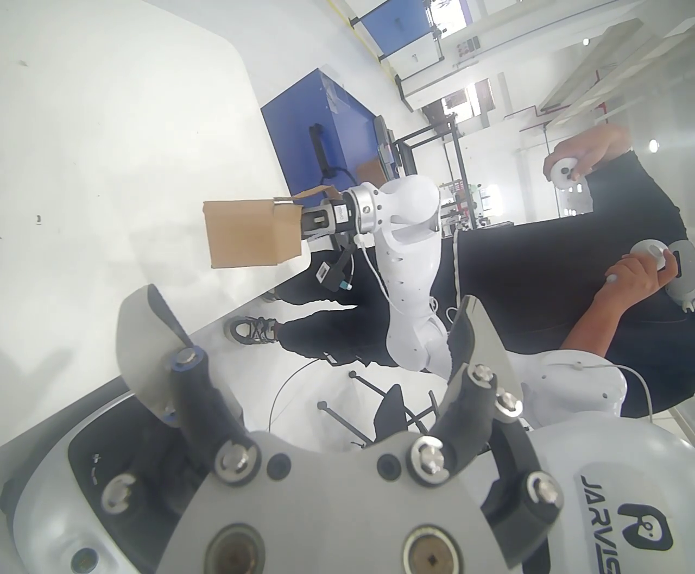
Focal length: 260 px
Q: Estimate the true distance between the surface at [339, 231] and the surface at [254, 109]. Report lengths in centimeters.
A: I'd say 48.6 centimeters.
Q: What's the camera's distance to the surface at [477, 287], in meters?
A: I'd estimate 0.566 meters.
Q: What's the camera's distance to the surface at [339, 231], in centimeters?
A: Depth: 40.3 centimeters.
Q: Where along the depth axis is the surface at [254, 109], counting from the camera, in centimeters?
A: It's roughly 64.4 centimeters from the lens.
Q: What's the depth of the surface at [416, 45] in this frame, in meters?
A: About 4.338 meters from the camera.
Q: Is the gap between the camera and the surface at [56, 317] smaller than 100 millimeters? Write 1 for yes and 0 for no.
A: 0
